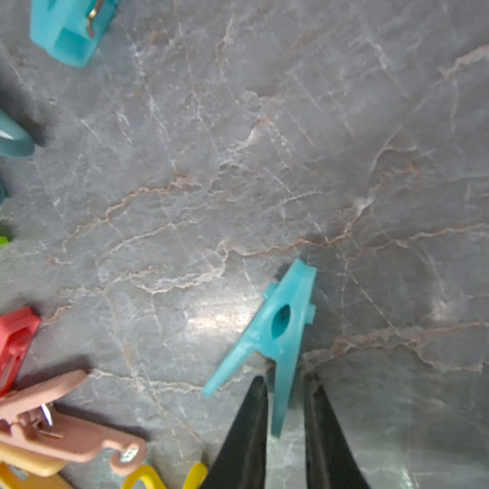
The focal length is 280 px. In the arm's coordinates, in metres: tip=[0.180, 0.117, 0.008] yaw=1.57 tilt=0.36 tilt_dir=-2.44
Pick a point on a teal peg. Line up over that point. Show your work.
Teal peg: pixel (279, 321)
Going straight down, the gripper lands at: (281, 394)
Error right in the image: about 0.000 m
Error up in the image: about 0.027 m
Image right, in the arm's axes = (cos(yaw), sin(yaw)) = (cos(1.57), sin(1.57)) = (0.001, 1.000)
Image up, in the arm's axes = (-sin(yaw), cos(yaw)) = (-1.000, 0.001)
Move = error right * image right + error up * image up = 0.000 * (0.001, 1.000) + 0.027 * (-1.000, 0.001) = (-0.027, 0.000) m
Target = tip + move = (0.180, 0.117) + (-0.027, 0.000) = (0.153, 0.117) m
Length of the move = sqrt((-0.027)^2 + 0.000^2) = 0.027 m
Lined up to begin with (within 0.02 m)? 0.027 >= 0.02, so no
